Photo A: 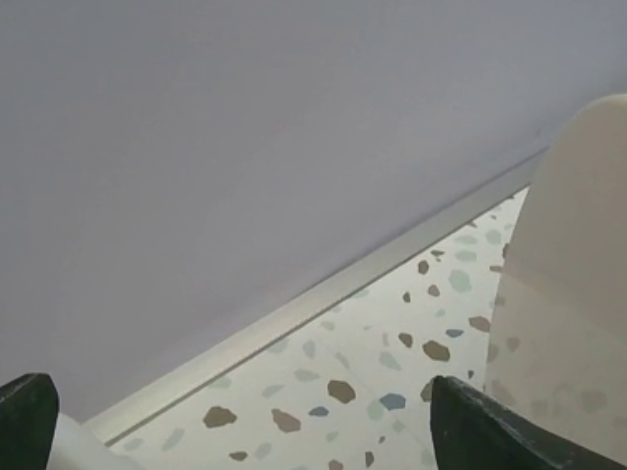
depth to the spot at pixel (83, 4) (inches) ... 10
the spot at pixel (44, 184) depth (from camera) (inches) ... 11
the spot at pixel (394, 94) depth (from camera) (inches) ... 16
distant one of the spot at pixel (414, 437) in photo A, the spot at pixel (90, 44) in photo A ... spot at pixel (414, 437) in photo A
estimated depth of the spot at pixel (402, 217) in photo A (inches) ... 20
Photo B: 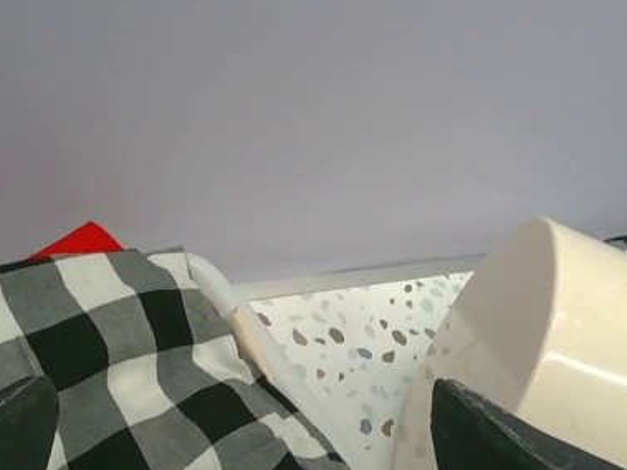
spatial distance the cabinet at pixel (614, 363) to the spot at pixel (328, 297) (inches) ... 13
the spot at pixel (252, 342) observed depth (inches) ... 18
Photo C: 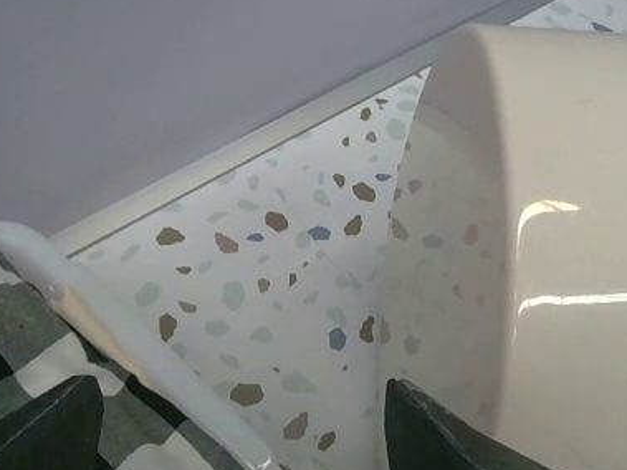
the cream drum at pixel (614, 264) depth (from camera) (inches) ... 8
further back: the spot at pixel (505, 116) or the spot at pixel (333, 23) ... spot at pixel (333, 23)
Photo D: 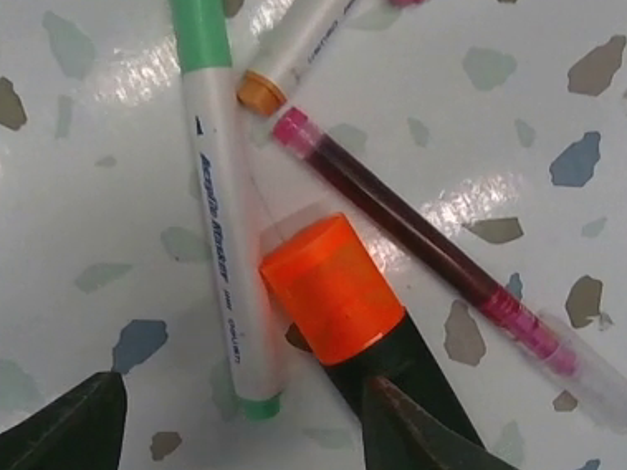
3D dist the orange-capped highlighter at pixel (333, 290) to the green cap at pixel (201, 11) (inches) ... 3
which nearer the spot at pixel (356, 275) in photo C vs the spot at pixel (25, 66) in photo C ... spot at pixel (25, 66) in photo C
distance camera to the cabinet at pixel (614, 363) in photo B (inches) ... 14
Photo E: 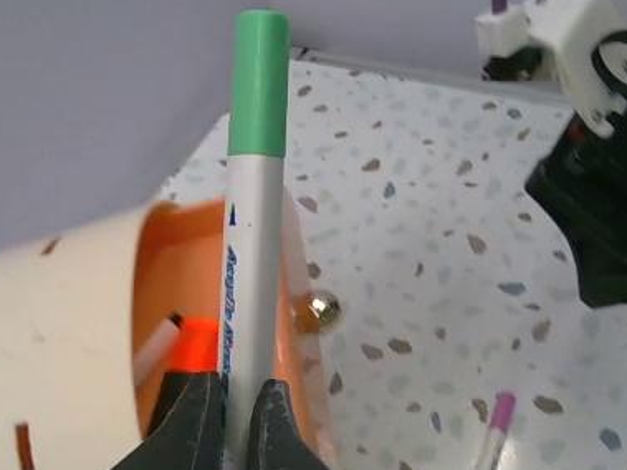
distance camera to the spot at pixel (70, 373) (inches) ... 11
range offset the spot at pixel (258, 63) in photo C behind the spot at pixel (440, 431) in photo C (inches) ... 15
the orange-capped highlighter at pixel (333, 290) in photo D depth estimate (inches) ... 7
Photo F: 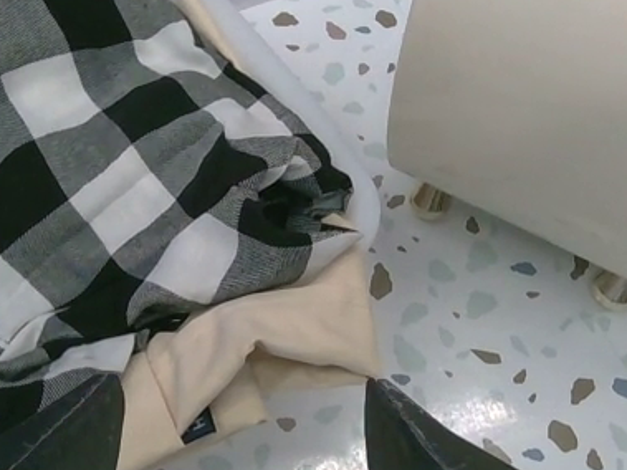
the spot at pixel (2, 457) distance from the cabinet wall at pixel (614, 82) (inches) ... 9
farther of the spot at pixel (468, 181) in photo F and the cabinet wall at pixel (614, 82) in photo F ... spot at pixel (468, 181) in photo F
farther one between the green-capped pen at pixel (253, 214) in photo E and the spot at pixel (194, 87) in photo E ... spot at pixel (194, 87) in photo E
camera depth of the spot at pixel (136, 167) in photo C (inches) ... 19
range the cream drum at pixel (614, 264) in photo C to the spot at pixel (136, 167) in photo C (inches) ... 14
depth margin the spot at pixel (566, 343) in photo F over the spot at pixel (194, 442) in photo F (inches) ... 6
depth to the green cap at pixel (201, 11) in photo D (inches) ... 6
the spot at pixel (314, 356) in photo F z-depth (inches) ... 10
